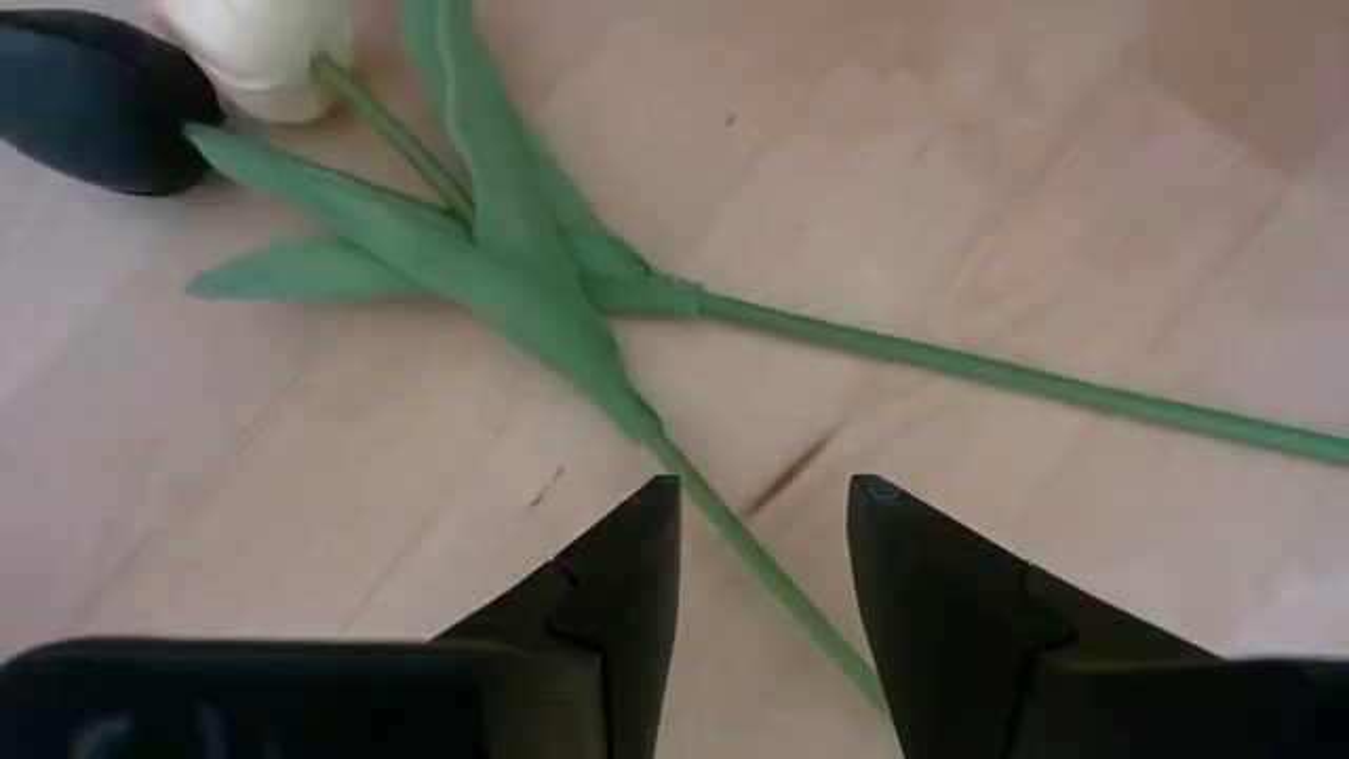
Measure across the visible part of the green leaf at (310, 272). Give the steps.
Actual span: about 1.2 cm
Opposite edges: (310, 241), (310, 298)
Span in pixels = 298 - 241 = 57 px
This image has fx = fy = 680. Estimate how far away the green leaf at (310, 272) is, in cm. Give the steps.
Depth = focal length * actual span / span in pixels = 680 * 1.2 / 57 = 14.3 cm
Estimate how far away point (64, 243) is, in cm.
15.7
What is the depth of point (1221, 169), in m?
0.155
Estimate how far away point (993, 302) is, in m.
0.152
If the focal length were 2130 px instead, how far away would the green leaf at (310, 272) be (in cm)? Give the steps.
Depth = focal length * actual span / span in pixels = 2130 * 1.2 / 57 = 44.8 cm
